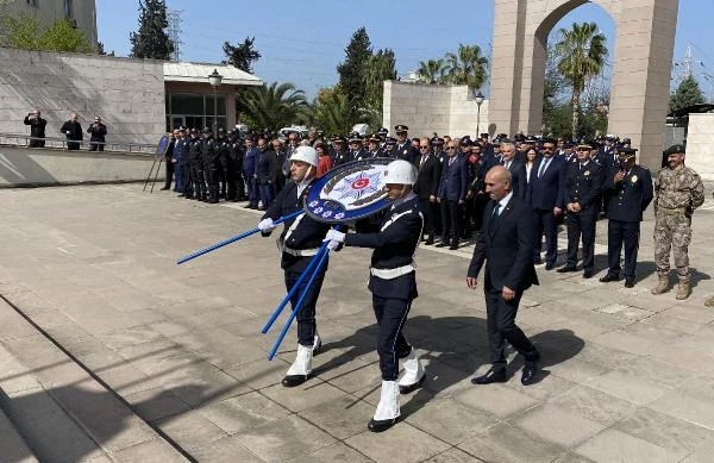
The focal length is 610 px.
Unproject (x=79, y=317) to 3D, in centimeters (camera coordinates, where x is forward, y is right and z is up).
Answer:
(653, -295, -91)

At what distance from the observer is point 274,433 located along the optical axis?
414 centimetres

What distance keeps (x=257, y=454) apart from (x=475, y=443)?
4.65 feet

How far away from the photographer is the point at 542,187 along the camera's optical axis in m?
8.99

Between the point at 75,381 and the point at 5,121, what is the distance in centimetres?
1855

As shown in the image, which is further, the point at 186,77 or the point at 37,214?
the point at 186,77

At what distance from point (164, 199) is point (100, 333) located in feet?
37.0

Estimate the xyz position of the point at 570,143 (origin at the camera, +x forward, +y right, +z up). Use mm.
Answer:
(12141, 4220, 1740)

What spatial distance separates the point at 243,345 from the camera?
580 centimetres

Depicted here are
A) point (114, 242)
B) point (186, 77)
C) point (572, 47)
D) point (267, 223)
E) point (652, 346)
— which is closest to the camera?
point (267, 223)

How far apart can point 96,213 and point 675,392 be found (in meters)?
12.5

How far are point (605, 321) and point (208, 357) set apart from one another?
419 centimetres

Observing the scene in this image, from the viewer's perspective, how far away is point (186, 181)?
17.1 m

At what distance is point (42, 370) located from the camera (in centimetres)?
490

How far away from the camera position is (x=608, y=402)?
4.70 m

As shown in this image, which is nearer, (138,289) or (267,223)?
(267,223)

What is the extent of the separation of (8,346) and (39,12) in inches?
2022

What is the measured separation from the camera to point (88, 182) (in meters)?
20.0

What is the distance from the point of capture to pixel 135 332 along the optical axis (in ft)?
20.0

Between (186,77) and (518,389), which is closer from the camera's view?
(518,389)

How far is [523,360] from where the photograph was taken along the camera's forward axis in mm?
5582

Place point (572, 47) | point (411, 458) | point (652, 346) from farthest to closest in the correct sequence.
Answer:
point (572, 47) > point (652, 346) > point (411, 458)

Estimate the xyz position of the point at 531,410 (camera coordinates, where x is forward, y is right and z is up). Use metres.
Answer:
(4.57, 1.30, -1.33)
